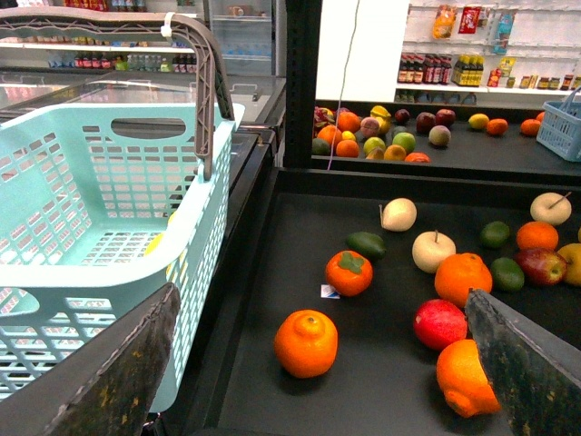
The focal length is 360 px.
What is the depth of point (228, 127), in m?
0.373
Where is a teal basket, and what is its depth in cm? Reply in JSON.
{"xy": [92, 209], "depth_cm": 55.1}
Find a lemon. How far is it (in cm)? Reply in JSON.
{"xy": [478, 121], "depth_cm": 157.0}
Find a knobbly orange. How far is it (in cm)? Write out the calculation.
Pixel: (306, 341)
Endpoints: (305, 310), (305, 378)
Apparent size = 378 - 310 = 68 px
True size ≈ 9.2 cm
Distance from the camera = focal length · true size / apparent size = 360 · 9.2 / 68 = 48.7 cm
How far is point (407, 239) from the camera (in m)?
0.836
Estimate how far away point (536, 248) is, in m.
0.728
